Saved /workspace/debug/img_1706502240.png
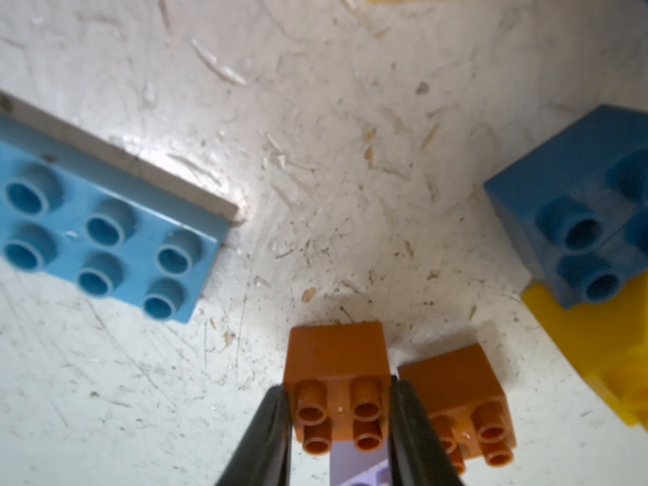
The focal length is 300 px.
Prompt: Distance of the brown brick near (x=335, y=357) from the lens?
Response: 93 mm

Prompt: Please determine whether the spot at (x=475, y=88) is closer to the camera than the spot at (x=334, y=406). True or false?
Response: true

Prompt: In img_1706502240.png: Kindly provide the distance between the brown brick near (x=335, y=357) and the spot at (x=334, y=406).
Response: 14 mm

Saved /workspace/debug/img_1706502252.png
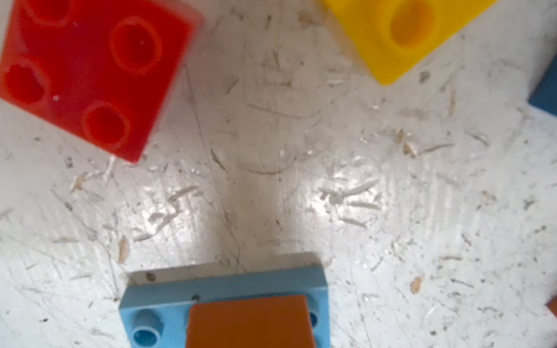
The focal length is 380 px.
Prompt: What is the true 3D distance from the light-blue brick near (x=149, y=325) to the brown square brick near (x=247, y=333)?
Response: 34 mm

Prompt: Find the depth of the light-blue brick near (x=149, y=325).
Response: 108 mm

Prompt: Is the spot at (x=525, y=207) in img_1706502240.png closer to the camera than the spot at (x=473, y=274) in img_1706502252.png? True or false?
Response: true

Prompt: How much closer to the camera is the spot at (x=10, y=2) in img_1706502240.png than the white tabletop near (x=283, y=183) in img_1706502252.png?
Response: 51 mm

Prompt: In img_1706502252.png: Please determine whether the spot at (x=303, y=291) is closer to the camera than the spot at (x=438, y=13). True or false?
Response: false

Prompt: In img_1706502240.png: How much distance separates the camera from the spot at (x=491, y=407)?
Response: 93 mm

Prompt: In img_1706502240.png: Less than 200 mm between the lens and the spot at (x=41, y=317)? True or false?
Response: true

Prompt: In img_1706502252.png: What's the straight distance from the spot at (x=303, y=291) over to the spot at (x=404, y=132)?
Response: 51 mm

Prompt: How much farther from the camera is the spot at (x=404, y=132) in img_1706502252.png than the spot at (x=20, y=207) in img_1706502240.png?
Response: 41 mm

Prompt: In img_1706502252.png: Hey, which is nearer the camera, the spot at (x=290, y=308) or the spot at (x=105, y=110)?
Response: the spot at (x=105, y=110)

